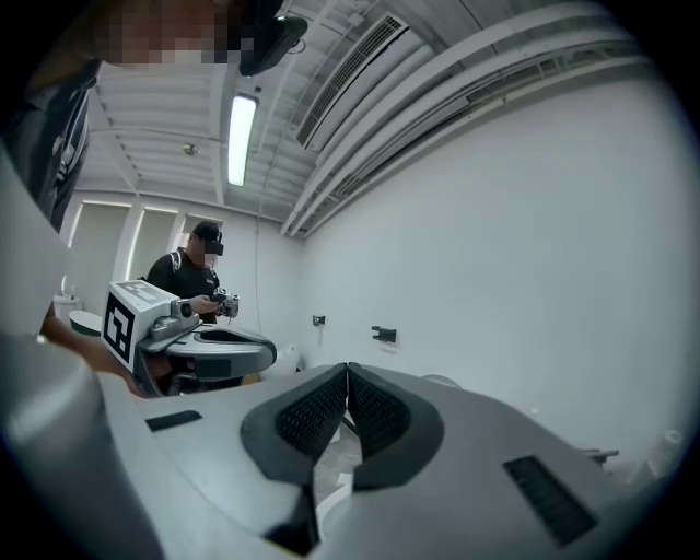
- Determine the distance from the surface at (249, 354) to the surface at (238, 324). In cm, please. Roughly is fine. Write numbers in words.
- Two hundred eighty-one centimetres
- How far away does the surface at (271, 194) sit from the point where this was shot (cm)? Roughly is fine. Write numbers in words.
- Two hundred twenty centimetres
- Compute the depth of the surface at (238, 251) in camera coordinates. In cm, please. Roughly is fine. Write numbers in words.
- Two hundred thirty-nine centimetres
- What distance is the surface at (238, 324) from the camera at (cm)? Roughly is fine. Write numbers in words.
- Two hundred thirty centimetres
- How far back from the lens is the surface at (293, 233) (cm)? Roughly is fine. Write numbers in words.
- Two hundred seventy-three centimetres
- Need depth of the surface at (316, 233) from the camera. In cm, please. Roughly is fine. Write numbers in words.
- Two hundred fifty-eight centimetres
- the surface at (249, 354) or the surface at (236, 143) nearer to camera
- The surface at (249, 354)
